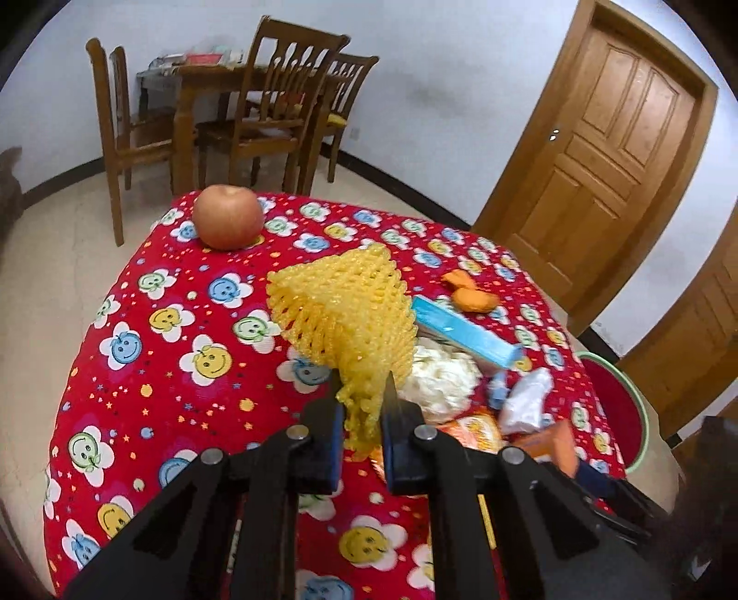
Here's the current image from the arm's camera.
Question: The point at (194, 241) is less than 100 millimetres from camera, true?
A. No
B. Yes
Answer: A.

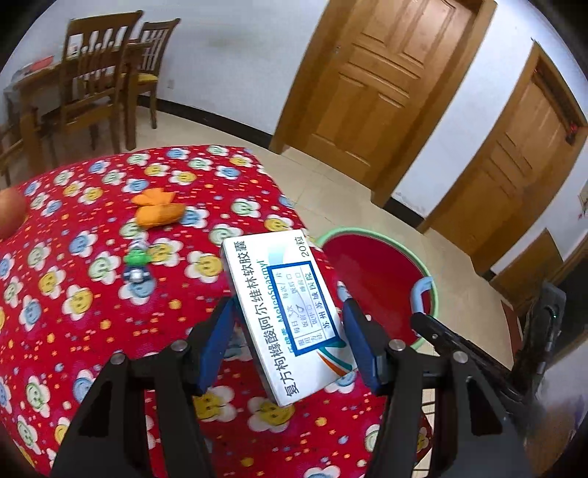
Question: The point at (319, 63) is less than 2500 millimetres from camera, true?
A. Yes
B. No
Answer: A.

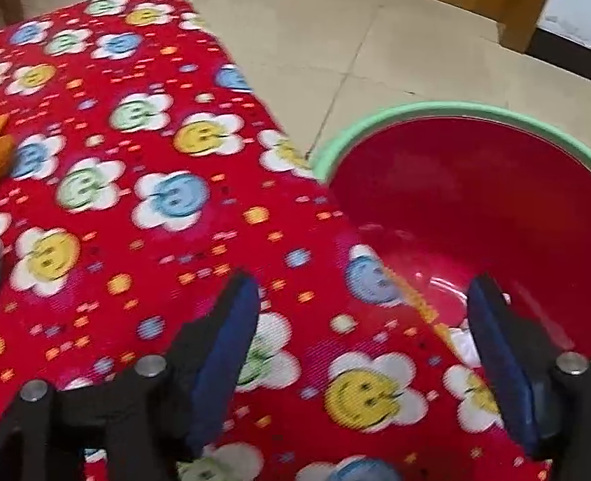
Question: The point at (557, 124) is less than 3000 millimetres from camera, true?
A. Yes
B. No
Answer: A.

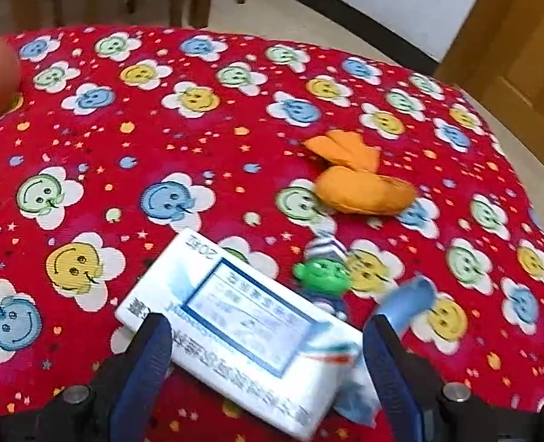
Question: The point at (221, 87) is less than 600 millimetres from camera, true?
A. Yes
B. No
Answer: A.

